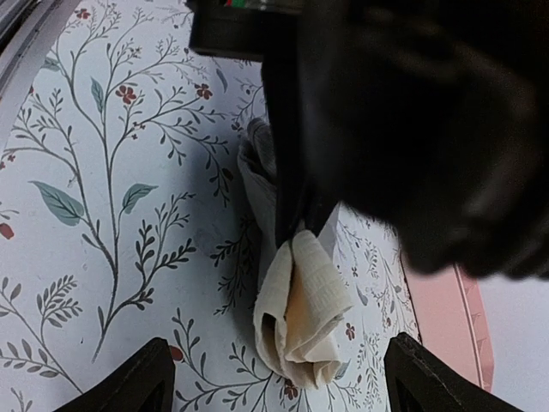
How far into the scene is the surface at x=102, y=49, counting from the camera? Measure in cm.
The surface at x=102, y=49 is at a depth of 17.0 centimetres.
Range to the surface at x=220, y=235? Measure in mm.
In camera coordinates, the surface at x=220, y=235 has a depth of 190 millimetres.
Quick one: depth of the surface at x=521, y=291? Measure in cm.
The distance from the camera to the surface at x=521, y=291 is 43.0 centimetres.
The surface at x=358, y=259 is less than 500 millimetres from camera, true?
Yes
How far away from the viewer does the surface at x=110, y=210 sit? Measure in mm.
The z-distance from the camera to the surface at x=110, y=210 is 140 millimetres.
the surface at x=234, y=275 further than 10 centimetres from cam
Yes
